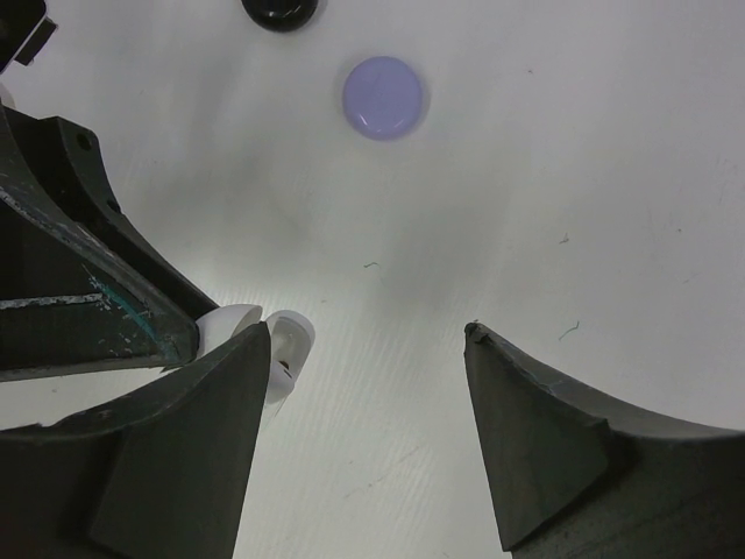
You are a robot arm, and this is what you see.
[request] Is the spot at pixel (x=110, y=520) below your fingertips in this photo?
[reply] Yes.
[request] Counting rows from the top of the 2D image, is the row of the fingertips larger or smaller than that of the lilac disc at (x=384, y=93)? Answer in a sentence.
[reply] The row number is larger for the fingertips.
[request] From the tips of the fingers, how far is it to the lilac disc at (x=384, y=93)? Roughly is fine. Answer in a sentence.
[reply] Distance from the claw tips to the lilac disc at (x=384, y=93) is estimated at 18 cm.
